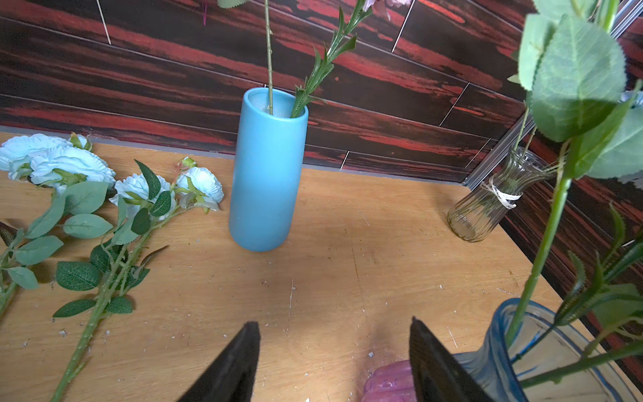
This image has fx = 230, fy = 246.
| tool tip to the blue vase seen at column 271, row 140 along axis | 7.3in |
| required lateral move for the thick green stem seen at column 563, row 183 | Right |
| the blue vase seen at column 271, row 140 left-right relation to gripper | Left |
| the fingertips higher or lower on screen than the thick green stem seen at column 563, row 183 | Lower |
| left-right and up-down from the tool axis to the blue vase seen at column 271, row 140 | Left: 2.5in / up: 1.4in |
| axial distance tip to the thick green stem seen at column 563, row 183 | 2.6in |
